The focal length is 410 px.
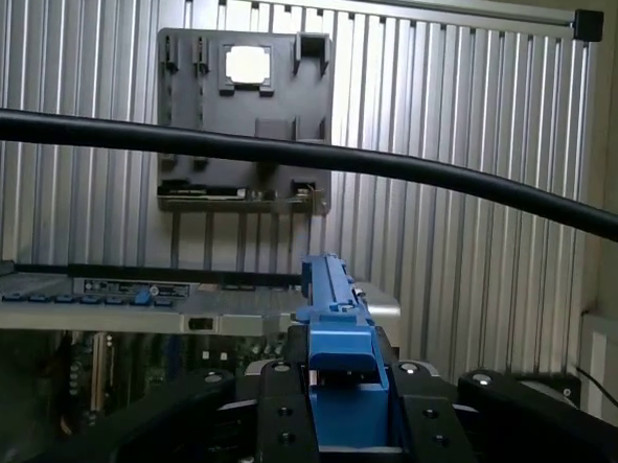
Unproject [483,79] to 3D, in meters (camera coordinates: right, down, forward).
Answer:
(0.228, -0.199, 0.537)

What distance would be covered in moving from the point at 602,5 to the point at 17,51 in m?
0.751

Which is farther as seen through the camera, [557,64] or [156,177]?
[557,64]

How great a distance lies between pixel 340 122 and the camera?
0.514m

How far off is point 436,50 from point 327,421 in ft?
1.735

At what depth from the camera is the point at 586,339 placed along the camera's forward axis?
0.564 metres

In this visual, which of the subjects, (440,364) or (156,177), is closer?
(156,177)

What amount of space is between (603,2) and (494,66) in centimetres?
18.8

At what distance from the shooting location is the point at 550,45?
21.67 inches

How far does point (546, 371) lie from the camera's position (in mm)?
561

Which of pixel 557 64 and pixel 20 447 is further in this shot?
pixel 557 64

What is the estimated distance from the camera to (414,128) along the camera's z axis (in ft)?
1.722

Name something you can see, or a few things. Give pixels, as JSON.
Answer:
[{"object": "disk", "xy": [334, 309]}]

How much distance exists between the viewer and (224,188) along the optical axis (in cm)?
42.4

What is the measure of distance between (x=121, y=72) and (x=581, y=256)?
2.102 ft

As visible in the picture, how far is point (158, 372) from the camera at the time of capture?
48.0cm

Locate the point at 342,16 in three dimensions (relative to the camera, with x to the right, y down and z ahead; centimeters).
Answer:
(4.2, -26.9, 51.1)

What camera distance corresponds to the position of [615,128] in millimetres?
558
